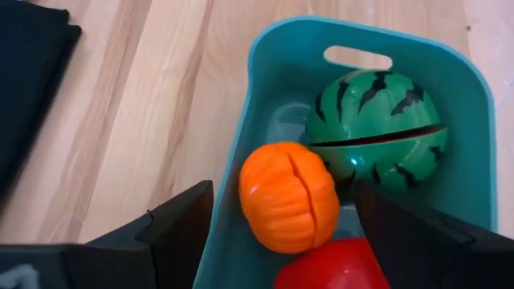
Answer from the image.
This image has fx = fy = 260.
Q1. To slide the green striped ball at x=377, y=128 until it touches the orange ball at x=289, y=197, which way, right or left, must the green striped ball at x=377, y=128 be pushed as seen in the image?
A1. left

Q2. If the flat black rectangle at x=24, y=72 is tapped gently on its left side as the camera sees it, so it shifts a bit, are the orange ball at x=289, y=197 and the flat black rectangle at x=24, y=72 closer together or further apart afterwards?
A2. closer together

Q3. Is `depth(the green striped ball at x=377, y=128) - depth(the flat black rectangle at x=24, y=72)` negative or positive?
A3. negative

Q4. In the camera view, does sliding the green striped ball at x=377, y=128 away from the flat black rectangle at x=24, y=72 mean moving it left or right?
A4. right

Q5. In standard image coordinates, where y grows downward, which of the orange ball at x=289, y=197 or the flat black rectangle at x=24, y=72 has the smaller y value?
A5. the flat black rectangle

